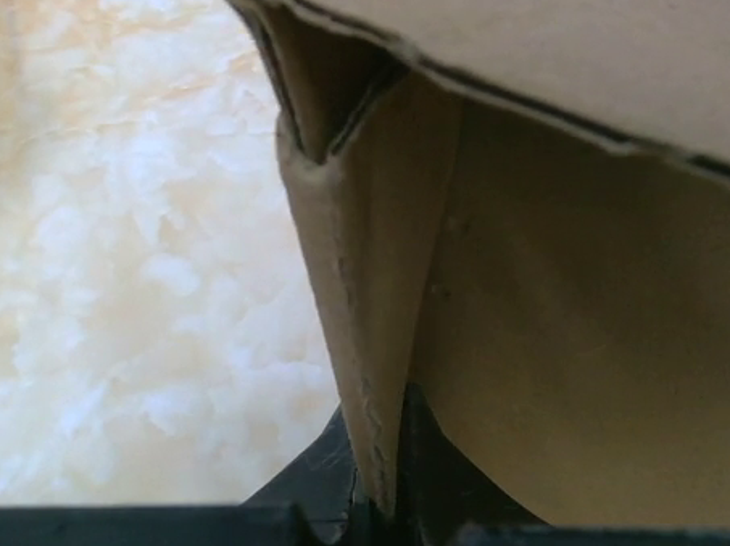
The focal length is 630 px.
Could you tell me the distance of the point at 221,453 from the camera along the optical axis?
22.1 centimetres

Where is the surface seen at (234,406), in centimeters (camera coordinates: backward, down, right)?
(-23.1, 4.9, -4.8)

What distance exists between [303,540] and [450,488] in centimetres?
4.7

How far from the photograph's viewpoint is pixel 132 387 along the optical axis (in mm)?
236

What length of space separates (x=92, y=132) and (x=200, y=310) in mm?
115

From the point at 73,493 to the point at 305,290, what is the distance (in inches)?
4.40

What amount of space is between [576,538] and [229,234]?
252 mm

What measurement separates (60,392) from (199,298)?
0.203ft

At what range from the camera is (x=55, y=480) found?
0.217 metres

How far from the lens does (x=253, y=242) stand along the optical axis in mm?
270

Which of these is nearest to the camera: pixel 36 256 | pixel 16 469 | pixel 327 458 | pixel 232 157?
pixel 327 458

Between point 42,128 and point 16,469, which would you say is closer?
point 16,469

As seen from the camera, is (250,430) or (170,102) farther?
(170,102)

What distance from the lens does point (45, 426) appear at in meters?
0.228

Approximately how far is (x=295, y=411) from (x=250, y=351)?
0.101 ft

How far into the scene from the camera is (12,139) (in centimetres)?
30.4

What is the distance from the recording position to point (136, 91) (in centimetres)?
32.0

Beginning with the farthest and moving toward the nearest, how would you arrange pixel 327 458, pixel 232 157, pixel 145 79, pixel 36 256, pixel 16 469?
1. pixel 145 79
2. pixel 232 157
3. pixel 36 256
4. pixel 16 469
5. pixel 327 458

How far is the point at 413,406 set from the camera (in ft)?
0.403

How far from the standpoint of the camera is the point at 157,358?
24.2 cm

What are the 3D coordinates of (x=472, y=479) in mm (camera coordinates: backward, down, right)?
(-87, 29, 15)

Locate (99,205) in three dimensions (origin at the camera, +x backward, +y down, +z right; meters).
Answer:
(-0.282, -0.029, -0.117)

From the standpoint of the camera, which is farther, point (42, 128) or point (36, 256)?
point (42, 128)
